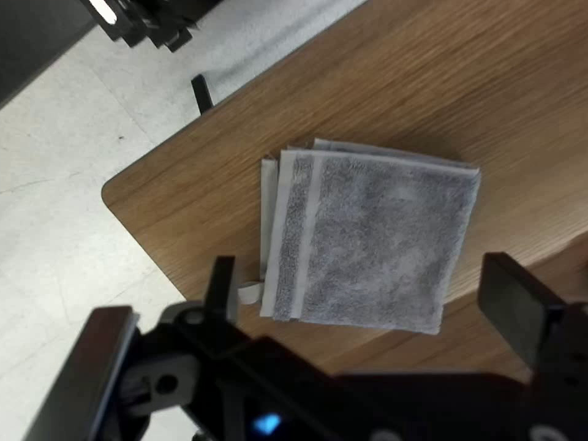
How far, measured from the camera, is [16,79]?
323mm

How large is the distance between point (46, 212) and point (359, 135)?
43.18 inches

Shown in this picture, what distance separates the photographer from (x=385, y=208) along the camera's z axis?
38.9 cm

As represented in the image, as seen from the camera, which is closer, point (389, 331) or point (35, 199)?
point (389, 331)

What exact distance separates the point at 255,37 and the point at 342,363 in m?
0.81

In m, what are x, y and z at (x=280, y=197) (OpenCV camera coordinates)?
(-0.012, -0.020, 0.397)

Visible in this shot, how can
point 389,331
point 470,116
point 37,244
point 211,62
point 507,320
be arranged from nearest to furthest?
1. point 507,320
2. point 470,116
3. point 389,331
4. point 211,62
5. point 37,244

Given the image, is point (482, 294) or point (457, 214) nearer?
point (482, 294)

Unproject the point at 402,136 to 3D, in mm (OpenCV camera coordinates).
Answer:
(92, -72, 387)

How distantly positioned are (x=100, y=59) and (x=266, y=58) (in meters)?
0.40

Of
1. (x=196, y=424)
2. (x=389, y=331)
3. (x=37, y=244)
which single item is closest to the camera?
(x=196, y=424)

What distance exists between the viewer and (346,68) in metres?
0.37

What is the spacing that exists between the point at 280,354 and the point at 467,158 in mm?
345

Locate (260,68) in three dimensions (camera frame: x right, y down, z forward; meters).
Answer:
(-0.078, -0.356, 1.052)

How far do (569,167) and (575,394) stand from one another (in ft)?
1.21

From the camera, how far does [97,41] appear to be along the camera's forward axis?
1.05 m

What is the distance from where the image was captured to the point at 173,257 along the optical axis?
43.8cm

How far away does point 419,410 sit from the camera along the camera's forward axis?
8.5 cm

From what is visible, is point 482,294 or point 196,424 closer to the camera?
point 196,424

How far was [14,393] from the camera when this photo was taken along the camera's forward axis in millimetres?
1470

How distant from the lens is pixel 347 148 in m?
0.39

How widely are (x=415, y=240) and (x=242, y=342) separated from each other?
1.051 feet

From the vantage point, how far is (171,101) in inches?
42.90
